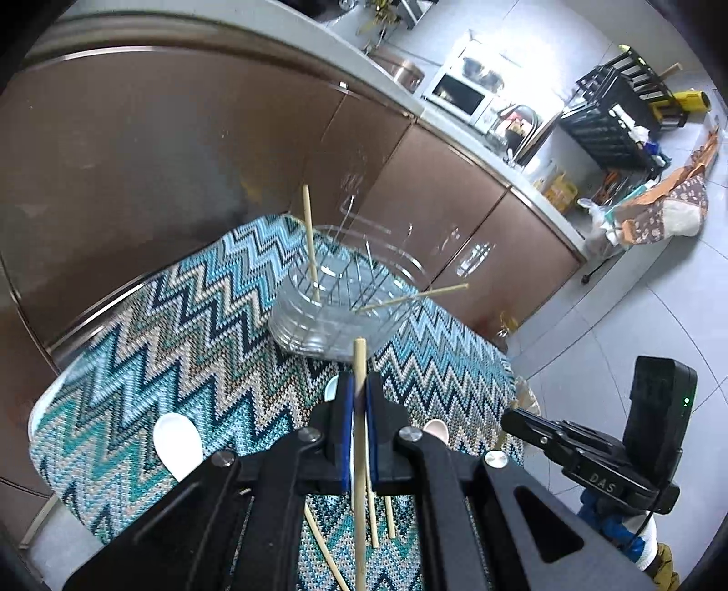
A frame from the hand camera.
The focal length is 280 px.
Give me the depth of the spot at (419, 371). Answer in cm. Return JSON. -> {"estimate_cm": 40.1}
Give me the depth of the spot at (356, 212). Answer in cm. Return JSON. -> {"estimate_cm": 118.2}
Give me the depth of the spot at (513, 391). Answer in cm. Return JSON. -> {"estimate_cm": 48.3}
